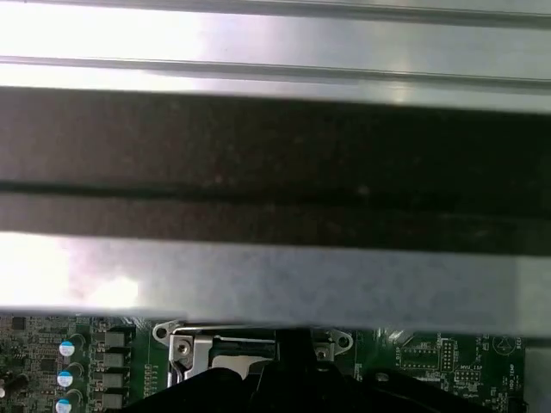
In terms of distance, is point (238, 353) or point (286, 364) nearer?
point (286, 364)

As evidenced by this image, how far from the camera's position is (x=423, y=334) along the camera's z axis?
177mm

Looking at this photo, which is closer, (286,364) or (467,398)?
(286,364)

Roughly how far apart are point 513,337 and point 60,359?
23.6 centimetres

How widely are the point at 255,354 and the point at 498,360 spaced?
127mm

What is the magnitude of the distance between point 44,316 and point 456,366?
0.216 m

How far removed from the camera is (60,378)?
0.165 m

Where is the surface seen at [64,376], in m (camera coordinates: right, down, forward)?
(-0.102, 0.081, 0.165)

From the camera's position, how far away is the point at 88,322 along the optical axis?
6.90 inches

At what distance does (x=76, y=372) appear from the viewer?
17.2 cm

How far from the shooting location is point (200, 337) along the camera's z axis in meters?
0.170

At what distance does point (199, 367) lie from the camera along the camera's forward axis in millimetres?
167

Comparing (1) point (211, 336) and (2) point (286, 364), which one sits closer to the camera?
(2) point (286, 364)

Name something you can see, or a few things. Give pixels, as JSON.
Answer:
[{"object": "case wall", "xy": [275, 172]}]

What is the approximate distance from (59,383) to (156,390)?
4.6 centimetres

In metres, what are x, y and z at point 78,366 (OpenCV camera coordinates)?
(-0.100, 0.081, 0.174)

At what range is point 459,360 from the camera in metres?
0.177

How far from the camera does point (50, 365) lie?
17.4cm
